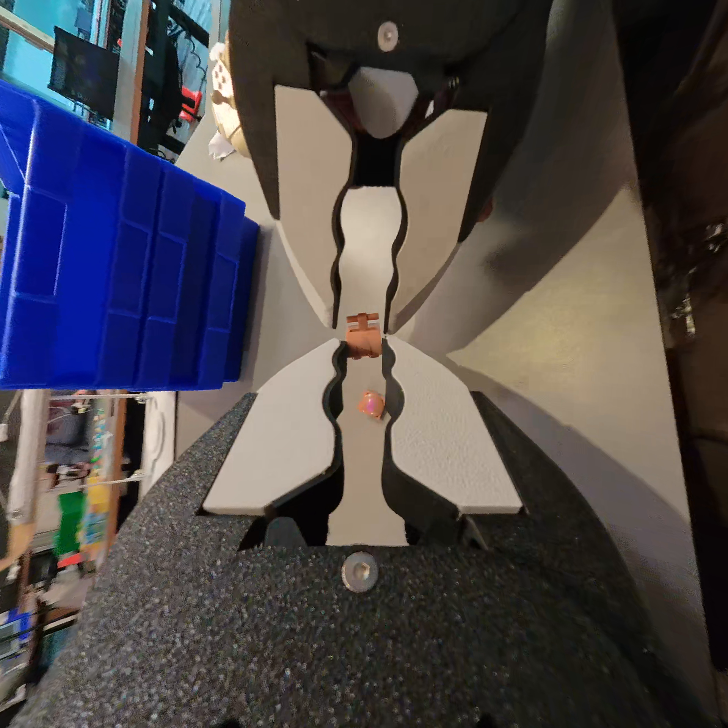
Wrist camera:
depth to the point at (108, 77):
226 centimetres
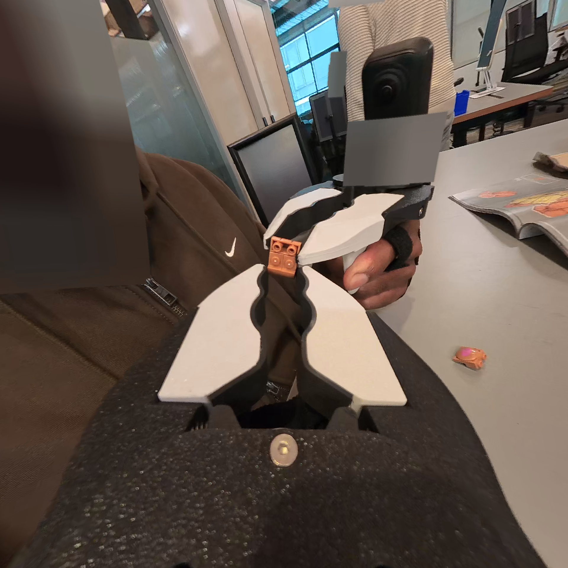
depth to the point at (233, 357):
7 centimetres
